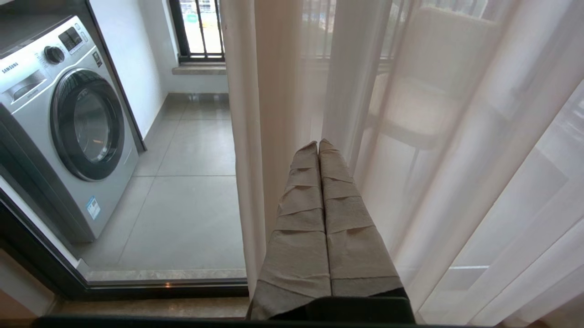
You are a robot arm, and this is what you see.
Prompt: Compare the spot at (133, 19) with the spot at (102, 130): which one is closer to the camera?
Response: The spot at (102, 130)

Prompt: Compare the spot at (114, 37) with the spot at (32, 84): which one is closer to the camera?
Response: The spot at (32, 84)

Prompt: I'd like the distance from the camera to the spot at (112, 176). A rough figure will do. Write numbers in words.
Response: One hundred thirty-six centimetres

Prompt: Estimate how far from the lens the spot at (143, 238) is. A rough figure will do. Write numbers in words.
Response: One hundred thirty-three centimetres

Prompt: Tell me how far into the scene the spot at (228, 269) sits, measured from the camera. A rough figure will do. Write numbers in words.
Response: One hundred twenty-four centimetres

